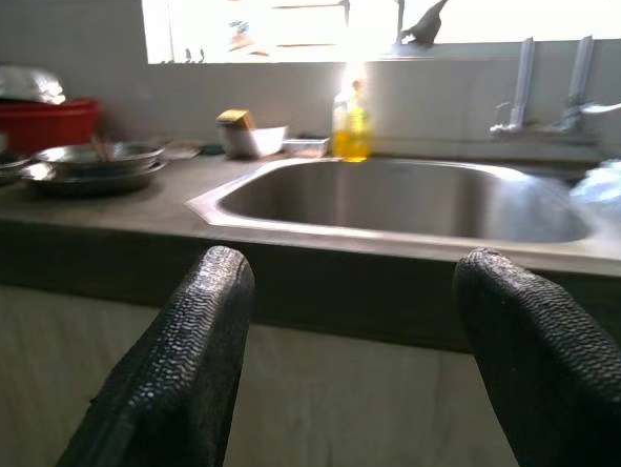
What's the straight distance from point <471, 216> over to point <519, 455>?
(1) 3110 millimetres
(2) 360 millimetres
(3) 1516 millimetres
(4) 739 millimetres
4
Could you tell me how far apart point <332, 60> and point <516, 126> really are?
(1) 207 millimetres
(2) 373 millimetres
2
I'm trying to tell which is farther from the camera, point <519, 455> or point <516, 126>.
(1) point <519, 455>
(2) point <516, 126>
2
